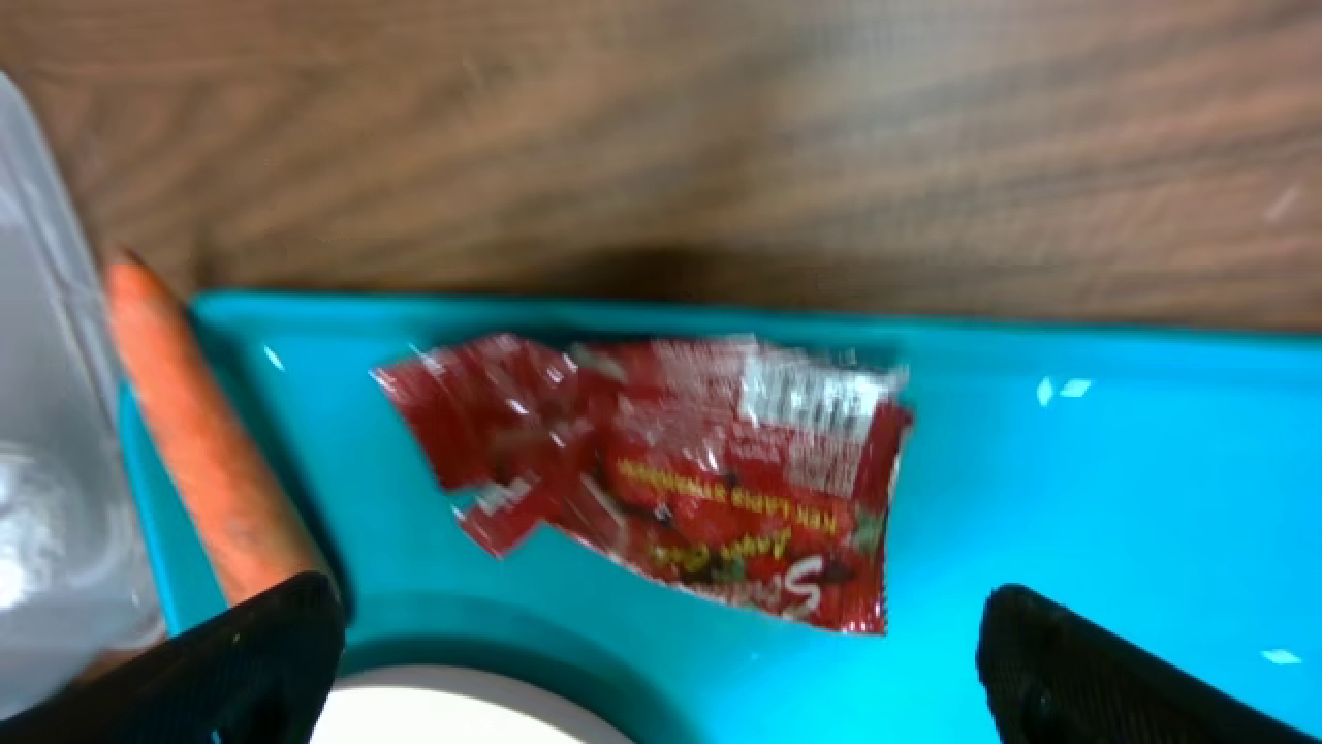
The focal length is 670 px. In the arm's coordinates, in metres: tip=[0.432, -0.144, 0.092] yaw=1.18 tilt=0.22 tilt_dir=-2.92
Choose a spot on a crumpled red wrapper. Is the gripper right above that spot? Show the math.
Crumpled red wrapper: at (662, 476)
Going straight down, the gripper lands at: (699, 428)
Offset right in the image ≈ -0.009 m
Offset up in the image ≈ -0.012 m
Image right, in the arm's axes = (cos(yaw), sin(yaw)) = (cos(1.18), sin(1.18)) = (0.381, 0.925)
Image up, in the arm's axes = (-sin(yaw), cos(yaw)) = (-0.925, 0.381)
Move = offset right × image right + offset up × image up = -0.009 × (0.381, 0.925) + (-0.012) × (-0.925, 0.381) = (0.008, -0.013) m
Goal = tip + move = (0.432, -0.144) + (0.008, -0.013) = (0.440, -0.157) m
Distance to move = √(0.008² + (-0.013)²) = 0.015 m
Lined up (within 0.02 m)? 0.015 < 0.02, so yes
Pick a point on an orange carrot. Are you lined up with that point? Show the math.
Orange carrot: at (197, 466)
Going straight down, the gripper lands at: (699, 428)
Offset right in the image ≈ -0.135 m
Offset up in the image ≈ -0.016 m
Image right, in the arm's axes = (cos(yaw), sin(yaw)) = (cos(1.18), sin(1.18)) = (0.381, 0.925)
Image up, in the arm's axes = (-sin(yaw), cos(yaw)) = (-0.925, 0.381)
Move = offset right × image right + offset up × image up = -0.135 × (0.381, 0.925) + (-0.016) × (-0.925, 0.381) = (-0.037, -0.131) m
Goal = tip + move = (0.432, -0.144) + (-0.037, -0.131) = (0.395, -0.275) m
Distance to move = √((-0.037)² + (-0.131)²) = 0.136 m
Lined up (within 0.02 m)? 0.136 ≥ 0.02, so no
